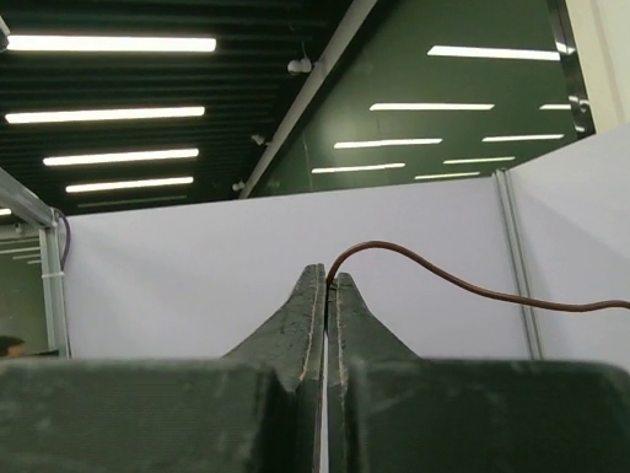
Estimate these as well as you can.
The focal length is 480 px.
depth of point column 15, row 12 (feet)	9.8
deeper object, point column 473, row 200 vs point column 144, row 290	point column 473, row 200
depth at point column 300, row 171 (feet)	15.9
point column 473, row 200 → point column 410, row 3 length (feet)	8.0
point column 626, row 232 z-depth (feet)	2.6
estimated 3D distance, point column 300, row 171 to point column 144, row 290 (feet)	13.1
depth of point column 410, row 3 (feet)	10.0
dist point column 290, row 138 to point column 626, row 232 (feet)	13.9
